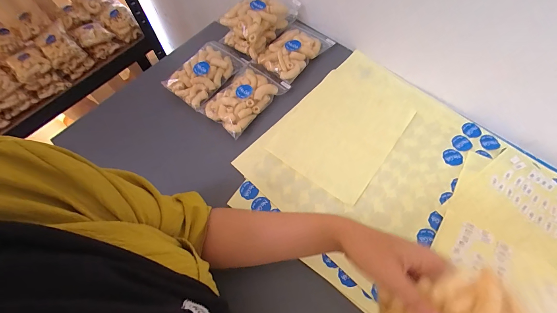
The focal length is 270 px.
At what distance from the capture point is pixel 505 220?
380mm

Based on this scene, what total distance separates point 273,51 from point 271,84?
0.233 ft

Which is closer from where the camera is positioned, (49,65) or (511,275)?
(511,275)

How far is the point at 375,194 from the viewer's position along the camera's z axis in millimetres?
406

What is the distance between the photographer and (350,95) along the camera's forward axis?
49.1 centimetres

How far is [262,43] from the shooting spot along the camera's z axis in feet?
1.766

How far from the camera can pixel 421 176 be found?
1.367 feet

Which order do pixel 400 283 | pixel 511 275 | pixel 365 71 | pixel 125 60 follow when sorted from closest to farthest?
pixel 400 283
pixel 511 275
pixel 365 71
pixel 125 60

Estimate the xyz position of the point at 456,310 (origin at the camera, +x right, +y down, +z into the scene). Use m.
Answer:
(0.135, 0.117, 0.208)

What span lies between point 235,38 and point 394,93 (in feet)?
1.045

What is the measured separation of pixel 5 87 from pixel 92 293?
2.807 ft

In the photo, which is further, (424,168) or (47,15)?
(47,15)

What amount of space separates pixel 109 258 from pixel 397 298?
23.1 cm

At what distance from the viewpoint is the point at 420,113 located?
46.4 centimetres

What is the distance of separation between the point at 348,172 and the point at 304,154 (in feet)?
0.246

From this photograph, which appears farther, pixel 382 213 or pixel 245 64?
pixel 245 64

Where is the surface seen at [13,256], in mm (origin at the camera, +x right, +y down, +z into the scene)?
(-148, 56, 153)

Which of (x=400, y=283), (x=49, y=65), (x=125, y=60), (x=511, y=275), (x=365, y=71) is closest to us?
(x=400, y=283)

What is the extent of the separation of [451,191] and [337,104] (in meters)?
0.224

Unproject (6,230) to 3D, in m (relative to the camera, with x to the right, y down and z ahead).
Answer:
(-0.157, 0.043, 0.158)

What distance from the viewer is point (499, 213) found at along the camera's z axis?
0.384 metres

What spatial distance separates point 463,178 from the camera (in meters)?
0.408

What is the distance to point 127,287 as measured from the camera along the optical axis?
0.181 meters
